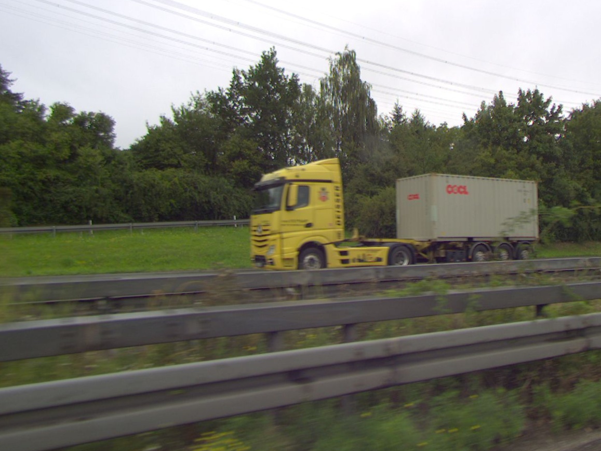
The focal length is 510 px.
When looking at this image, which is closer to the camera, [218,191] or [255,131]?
[218,191]

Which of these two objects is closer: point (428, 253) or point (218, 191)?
point (428, 253)

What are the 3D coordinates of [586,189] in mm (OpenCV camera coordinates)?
(23197, -2754, 39403)

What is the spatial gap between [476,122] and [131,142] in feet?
102

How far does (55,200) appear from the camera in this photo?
38.7 meters

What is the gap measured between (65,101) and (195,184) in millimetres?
12423

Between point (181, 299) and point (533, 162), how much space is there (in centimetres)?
3792

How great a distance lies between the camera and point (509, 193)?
21.4m

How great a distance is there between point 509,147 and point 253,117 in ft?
87.9

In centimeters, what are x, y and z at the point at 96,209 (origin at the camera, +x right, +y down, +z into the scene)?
(-1492, -119, 3947)

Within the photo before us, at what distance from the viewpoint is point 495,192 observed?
2104cm

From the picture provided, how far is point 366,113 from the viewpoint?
5390 centimetres

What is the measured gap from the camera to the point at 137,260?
24876 mm

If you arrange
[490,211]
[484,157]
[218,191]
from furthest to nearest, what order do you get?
[218,191] > [484,157] > [490,211]

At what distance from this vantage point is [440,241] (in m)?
20.8

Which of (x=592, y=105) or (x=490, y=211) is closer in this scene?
(x=490, y=211)

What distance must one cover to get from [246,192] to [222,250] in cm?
2068

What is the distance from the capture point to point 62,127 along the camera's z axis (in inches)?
1629

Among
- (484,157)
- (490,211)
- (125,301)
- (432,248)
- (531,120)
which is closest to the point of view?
(125,301)

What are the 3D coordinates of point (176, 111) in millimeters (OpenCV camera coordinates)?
(-11241, -10094, 48223)

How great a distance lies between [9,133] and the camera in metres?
38.6

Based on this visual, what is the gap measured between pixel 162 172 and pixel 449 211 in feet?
95.4

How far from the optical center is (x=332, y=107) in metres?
60.5
